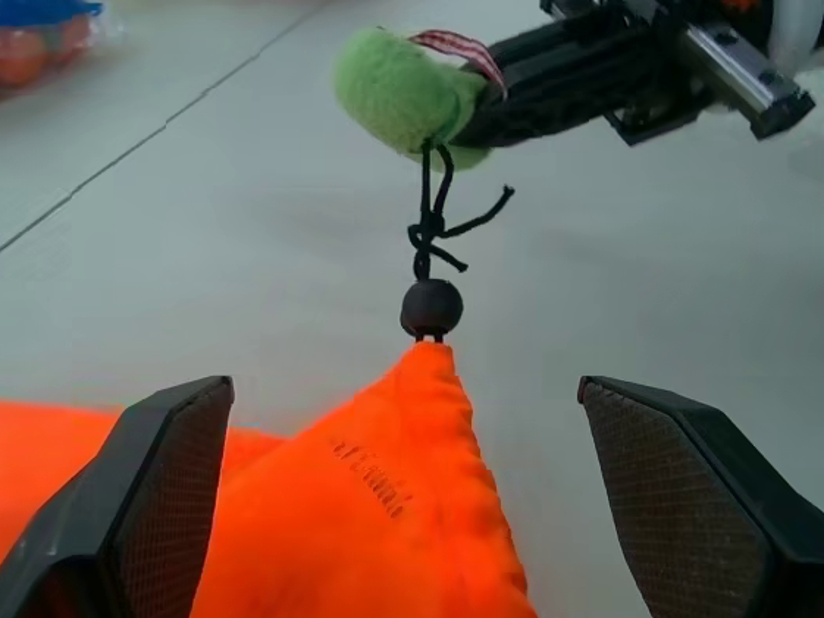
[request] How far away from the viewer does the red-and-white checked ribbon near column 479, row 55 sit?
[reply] 7.0 inches
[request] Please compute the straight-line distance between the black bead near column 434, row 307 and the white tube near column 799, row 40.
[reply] 5.7 inches
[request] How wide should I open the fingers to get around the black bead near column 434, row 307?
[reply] 0.6 inches
